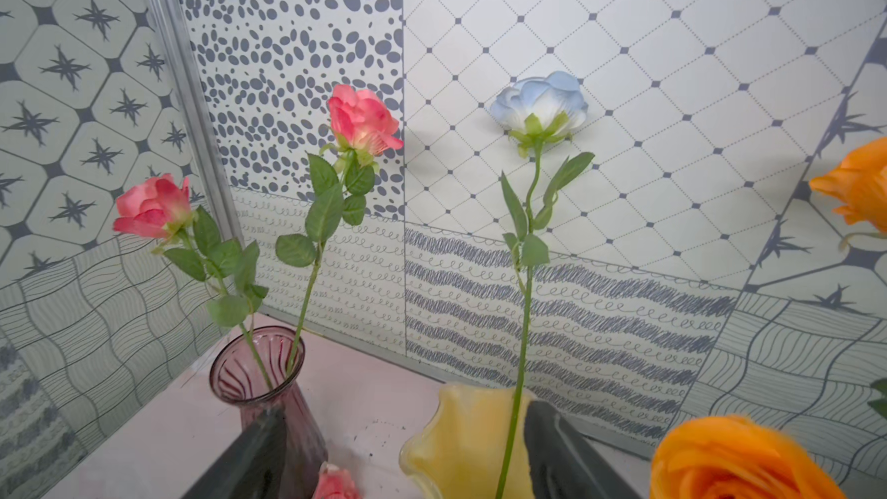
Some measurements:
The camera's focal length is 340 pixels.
Prompt: Shift the hand to face the cream-yellow vase @ <462, 450>: how much over and up or down?
A) right by 5.6 cm / down by 23.1 cm B) left by 5.6 cm / down by 23.1 cm C) right by 5.6 cm / up by 23.1 cm D) left by 5.6 cm / up by 23.1 cm
Response: A

Prompt: What horizontal-and-vertical displacement aligns the gripper with the pale-blue rose @ <540, 103>?
A) right by 13.0 cm / down by 4.5 cm B) left by 13.0 cm / down by 4.5 cm C) right by 13.0 cm / up by 4.5 cm D) left by 13.0 cm / up by 4.5 cm
Response: C

Prompt: What's the along-axis gap between the gripper tips and the cream-yellow vase @ <462, 450>?
A) 56.8 cm B) 27.9 cm C) 13.7 cm D) 6.7 cm
Response: C

Prompt: How far does the hand have to reach forward to get level with the pale-blue rose @ <540, 103>?
A) 27.9 cm B) 13.3 cm
Response: A

